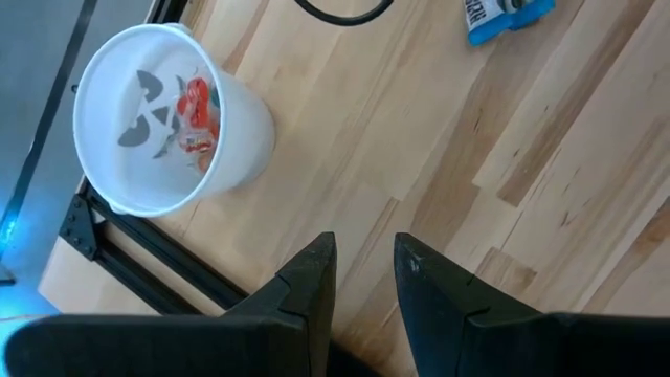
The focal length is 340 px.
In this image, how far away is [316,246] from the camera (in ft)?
0.303

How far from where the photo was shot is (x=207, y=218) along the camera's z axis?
384 mm

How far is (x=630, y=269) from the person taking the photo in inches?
10.89

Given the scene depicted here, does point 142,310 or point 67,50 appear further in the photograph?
point 67,50

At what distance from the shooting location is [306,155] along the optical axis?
0.349m

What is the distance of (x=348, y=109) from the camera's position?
33.5cm

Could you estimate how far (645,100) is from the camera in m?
0.269

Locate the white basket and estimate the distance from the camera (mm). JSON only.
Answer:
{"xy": [246, 132], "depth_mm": 284}

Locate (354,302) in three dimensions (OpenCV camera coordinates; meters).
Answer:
(0.018, 0.112, 0.343)

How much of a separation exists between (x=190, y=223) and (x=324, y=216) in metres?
0.163

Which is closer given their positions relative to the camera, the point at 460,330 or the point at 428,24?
the point at 460,330

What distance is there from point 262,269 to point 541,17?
357mm

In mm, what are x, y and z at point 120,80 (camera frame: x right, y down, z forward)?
(-192, -98, 298)

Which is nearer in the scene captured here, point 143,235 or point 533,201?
point 533,201

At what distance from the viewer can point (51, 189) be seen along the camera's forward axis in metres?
1.619

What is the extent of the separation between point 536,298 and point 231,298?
11.71 inches

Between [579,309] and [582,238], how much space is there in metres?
0.062

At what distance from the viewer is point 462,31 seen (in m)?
0.303
